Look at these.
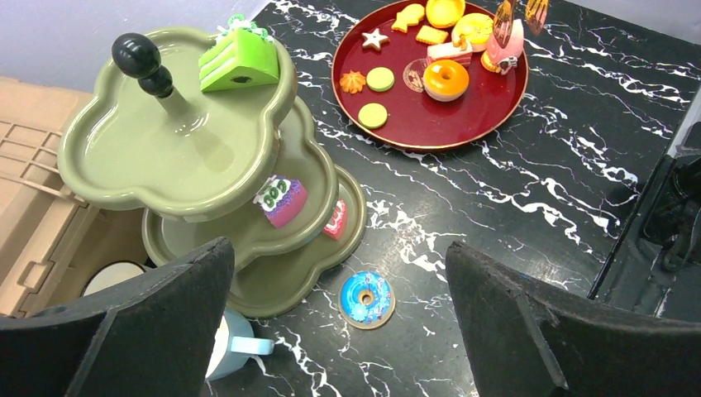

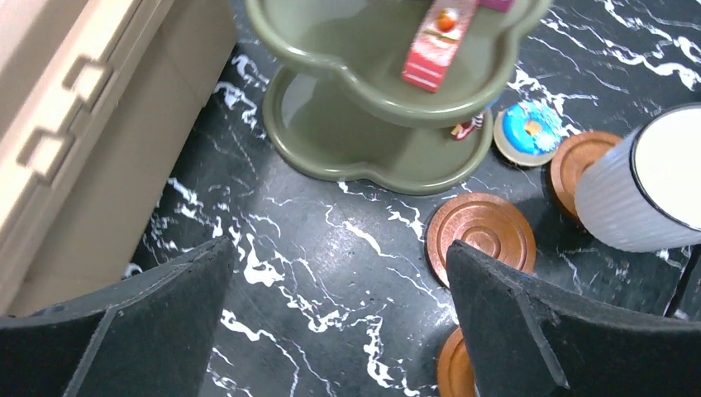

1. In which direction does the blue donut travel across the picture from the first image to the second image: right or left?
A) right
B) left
A) right
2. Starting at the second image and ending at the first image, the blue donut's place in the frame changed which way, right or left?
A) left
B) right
A) left
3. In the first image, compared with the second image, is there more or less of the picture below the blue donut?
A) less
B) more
A) less
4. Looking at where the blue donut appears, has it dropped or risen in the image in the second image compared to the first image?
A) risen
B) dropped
A) risen
